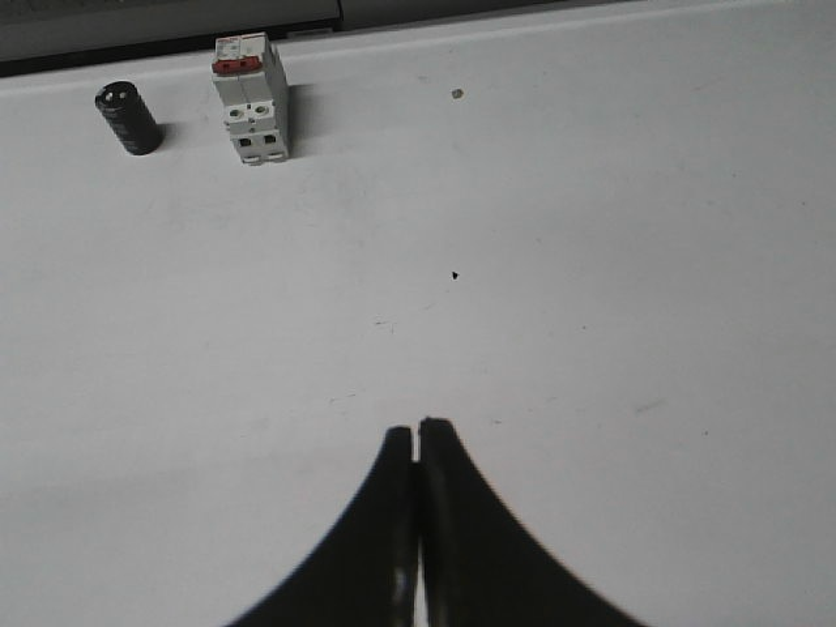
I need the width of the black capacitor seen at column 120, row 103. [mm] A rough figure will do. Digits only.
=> 29
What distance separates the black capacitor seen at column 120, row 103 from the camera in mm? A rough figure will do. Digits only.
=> 453
